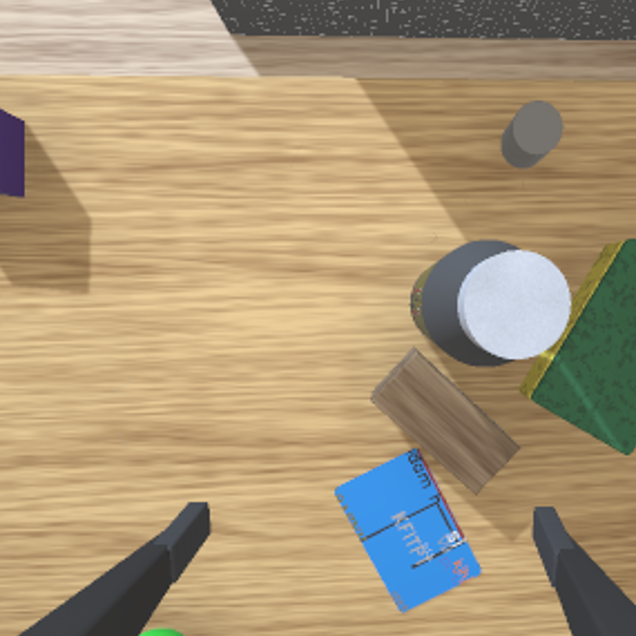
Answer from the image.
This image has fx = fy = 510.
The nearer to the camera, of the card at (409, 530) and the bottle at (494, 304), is the bottle.
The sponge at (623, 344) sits 9.2 inches from the camera.
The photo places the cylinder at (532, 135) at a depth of 9.4 inches.
